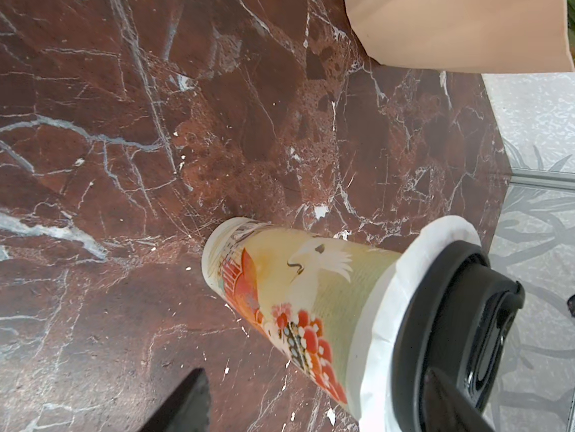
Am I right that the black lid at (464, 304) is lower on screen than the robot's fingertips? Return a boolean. false
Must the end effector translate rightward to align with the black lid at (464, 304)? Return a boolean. true
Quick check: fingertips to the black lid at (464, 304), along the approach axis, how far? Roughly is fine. 0.04 m
